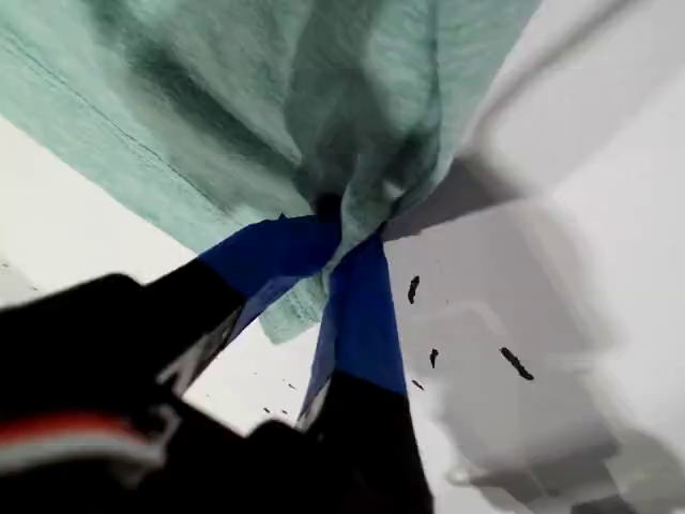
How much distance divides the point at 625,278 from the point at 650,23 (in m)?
0.066

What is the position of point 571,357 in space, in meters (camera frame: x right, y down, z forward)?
(0.071, 0.031, 0.163)

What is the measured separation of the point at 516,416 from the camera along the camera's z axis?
0.194m

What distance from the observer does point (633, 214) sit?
4.78 inches

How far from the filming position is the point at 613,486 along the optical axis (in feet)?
0.690

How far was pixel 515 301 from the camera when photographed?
152 mm

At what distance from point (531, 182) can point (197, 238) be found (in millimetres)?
102

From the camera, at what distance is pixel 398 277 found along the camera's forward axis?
158 millimetres

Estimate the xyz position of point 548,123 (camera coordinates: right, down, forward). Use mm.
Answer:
(44, -28, 111)

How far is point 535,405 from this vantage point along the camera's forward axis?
0.186m

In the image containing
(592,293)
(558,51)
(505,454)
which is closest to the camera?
(558,51)

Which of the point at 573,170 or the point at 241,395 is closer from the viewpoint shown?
the point at 573,170

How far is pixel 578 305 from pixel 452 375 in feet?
0.184

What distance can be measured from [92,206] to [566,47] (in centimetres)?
14.5

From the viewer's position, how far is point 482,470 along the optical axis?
232mm

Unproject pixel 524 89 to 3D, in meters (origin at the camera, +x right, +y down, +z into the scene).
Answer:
(0.038, -0.034, 0.107)

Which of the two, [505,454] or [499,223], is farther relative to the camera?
[505,454]

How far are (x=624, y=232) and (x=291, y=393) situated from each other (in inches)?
5.97

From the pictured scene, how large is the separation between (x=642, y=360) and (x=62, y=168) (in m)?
0.183

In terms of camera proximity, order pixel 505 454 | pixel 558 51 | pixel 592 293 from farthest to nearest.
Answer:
1. pixel 505 454
2. pixel 592 293
3. pixel 558 51

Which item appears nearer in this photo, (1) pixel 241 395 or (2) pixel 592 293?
(2) pixel 592 293

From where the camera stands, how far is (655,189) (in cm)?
11.5

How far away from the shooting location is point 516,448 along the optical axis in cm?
21.0
